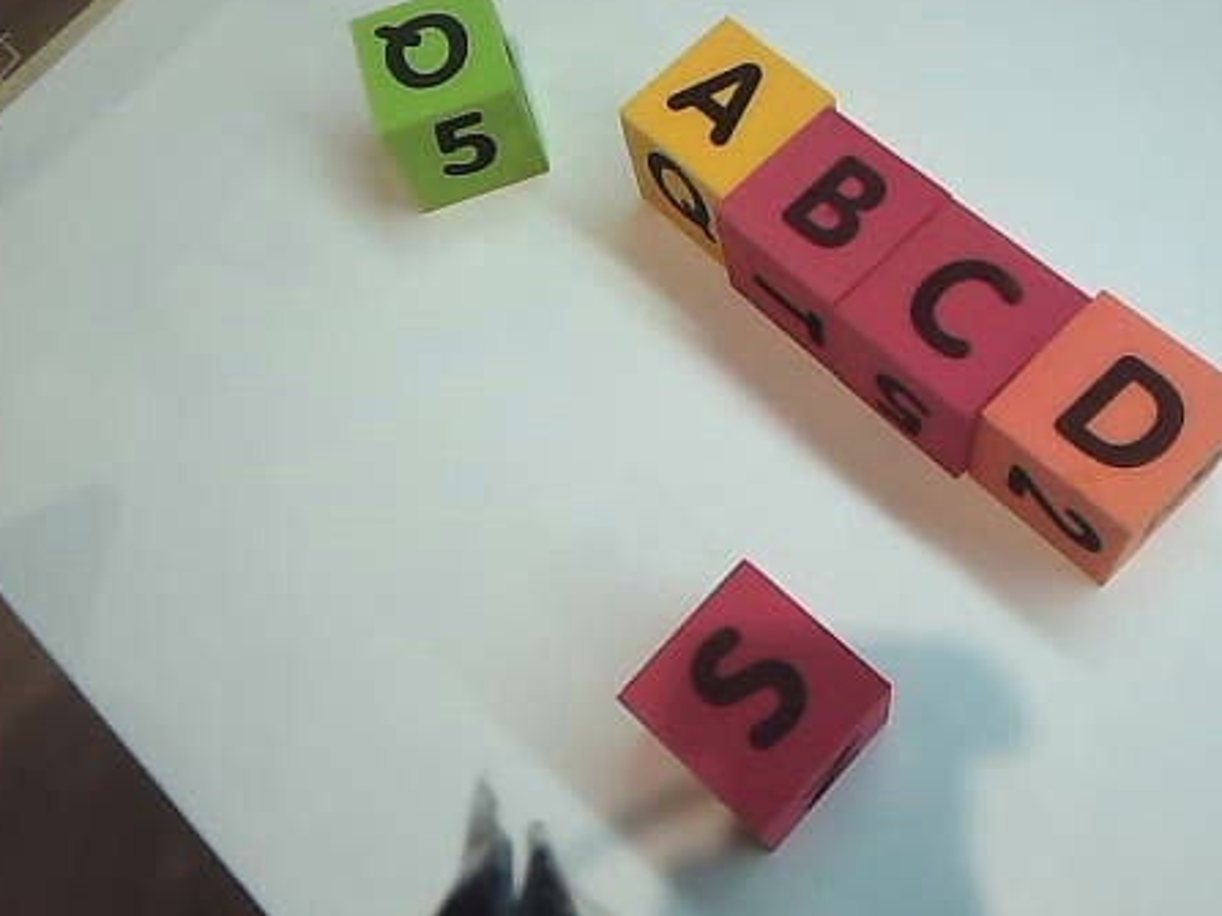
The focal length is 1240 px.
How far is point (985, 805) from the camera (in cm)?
34.6
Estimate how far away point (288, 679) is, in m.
0.396
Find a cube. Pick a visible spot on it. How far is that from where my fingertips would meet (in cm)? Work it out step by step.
Where the fingertips would meet: at (514, 876), depth ≈ 9.6 cm
Cube: at (1111, 425), depth ≈ 33.1 cm
Forward = object depth − fingertip depth = 33.1 − 9.6 = 23.5 cm
Right of the fingertips ≈ 13.6 cm
Down from the fingertips ≈ -2.8 cm
Straight-line distance = √(forward² + right² + down²) = √(23.5² + 13.6² + (-2.8)²) = 27.3 cm
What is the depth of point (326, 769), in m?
0.382
